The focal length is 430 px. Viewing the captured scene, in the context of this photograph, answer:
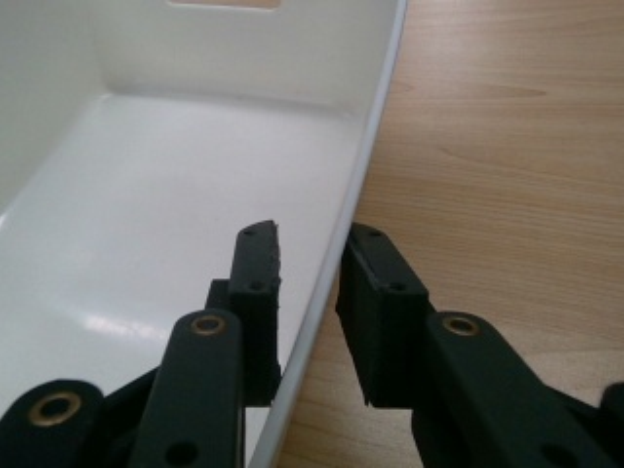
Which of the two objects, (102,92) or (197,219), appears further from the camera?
(102,92)

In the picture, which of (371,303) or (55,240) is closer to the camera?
(371,303)

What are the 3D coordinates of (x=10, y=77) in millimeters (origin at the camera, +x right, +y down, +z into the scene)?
(-160, -84, 210)

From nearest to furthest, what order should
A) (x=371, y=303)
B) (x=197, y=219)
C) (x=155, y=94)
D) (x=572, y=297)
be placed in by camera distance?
(x=371, y=303) < (x=572, y=297) < (x=197, y=219) < (x=155, y=94)

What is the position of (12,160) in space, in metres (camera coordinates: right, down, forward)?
(-0.164, -0.040, 0.216)

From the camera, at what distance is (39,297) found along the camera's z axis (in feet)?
0.605

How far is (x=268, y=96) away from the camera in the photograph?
25.4 cm

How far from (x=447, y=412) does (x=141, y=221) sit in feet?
0.599

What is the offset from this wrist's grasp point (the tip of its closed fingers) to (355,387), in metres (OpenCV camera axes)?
(0.018, 0.052, 0.052)

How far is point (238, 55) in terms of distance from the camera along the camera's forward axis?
24.0 centimetres

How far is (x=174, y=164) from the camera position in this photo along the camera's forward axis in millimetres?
231

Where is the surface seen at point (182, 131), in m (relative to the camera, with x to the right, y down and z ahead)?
(-0.077, -0.061, 0.246)

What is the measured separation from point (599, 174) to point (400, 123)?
9.9 cm

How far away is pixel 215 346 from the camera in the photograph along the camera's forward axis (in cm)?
6.5

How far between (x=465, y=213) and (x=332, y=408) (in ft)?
0.362

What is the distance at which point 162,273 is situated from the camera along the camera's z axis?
0.626 ft

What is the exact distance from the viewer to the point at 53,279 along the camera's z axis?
0.622ft

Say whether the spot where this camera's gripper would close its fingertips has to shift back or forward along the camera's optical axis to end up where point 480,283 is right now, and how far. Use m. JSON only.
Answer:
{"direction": "forward", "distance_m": 0.075}

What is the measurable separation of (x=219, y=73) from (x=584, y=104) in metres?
0.206

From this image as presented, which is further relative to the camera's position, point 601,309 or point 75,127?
point 75,127

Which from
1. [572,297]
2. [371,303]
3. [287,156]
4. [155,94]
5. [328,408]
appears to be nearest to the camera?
[371,303]

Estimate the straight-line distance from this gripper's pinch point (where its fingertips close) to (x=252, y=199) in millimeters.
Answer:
109

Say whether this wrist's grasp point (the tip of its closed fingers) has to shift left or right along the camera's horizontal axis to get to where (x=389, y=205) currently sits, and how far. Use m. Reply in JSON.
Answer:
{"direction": "right", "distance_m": 0.039}

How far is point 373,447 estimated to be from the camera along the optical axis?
0.501 ft

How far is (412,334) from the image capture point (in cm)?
7.7

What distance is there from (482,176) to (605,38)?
0.146m

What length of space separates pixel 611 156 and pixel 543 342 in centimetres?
11.2
